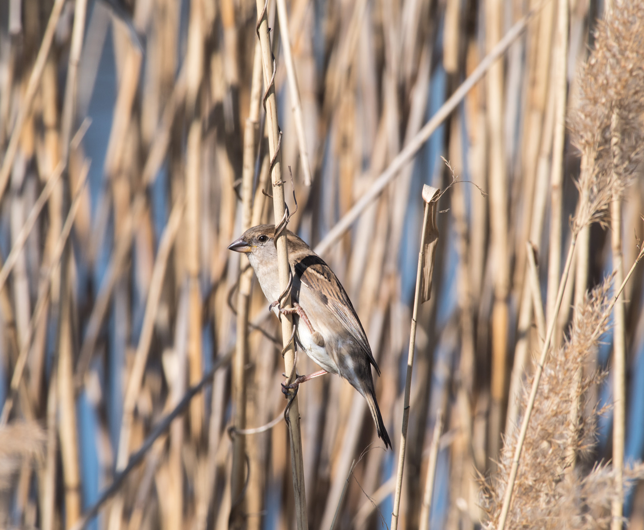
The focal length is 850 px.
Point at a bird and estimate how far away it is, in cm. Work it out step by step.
Location: (315, 313)
Edges: (257, 226), (390, 447)
Apparent size = √((390 − 257)² + (447 − 226)²) = 258 px
True size ≈ 13.5 cm
Distance = focal length × true size ÷ apparent size = 850 × 13.5 ÷ 258 = 44.5 cm
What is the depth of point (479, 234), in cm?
49.2
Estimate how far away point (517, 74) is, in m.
0.50
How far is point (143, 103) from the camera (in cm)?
53.5
